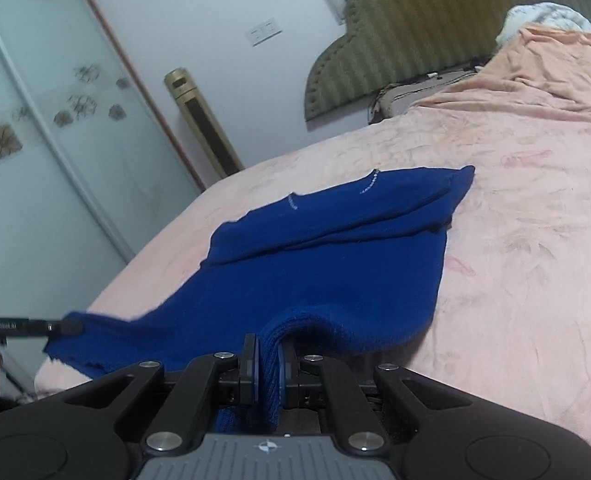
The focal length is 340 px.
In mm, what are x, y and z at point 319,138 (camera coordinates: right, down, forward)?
(134, -543, 1802)

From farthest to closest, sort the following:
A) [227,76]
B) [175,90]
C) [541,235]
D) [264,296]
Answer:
[227,76], [175,90], [264,296], [541,235]

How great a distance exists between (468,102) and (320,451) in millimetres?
818

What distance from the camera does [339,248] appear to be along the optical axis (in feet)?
1.482

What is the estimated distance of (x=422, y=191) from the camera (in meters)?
0.459

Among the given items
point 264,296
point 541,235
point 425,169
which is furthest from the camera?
point 425,169

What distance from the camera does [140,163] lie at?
1.581 metres

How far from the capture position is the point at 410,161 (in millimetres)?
599

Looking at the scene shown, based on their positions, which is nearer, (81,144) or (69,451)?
(69,451)

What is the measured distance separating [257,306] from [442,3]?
1.728m

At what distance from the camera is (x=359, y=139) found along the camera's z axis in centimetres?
87.5

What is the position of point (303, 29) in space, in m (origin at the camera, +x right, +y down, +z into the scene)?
(0.059, -1.071, 1.522)

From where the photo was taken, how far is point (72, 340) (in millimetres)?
317

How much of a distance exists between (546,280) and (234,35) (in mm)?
1808

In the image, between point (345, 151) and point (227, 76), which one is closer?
point (345, 151)

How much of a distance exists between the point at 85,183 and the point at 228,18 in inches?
43.62

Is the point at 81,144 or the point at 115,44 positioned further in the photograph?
the point at 115,44

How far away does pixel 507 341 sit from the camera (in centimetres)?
22.0

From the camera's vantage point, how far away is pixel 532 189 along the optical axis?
354 mm

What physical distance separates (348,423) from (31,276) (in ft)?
4.024

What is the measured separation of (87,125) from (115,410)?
5.326ft

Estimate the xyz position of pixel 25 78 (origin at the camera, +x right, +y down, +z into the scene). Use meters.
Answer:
(-1.093, -0.704, 0.987)

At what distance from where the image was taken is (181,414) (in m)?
0.063
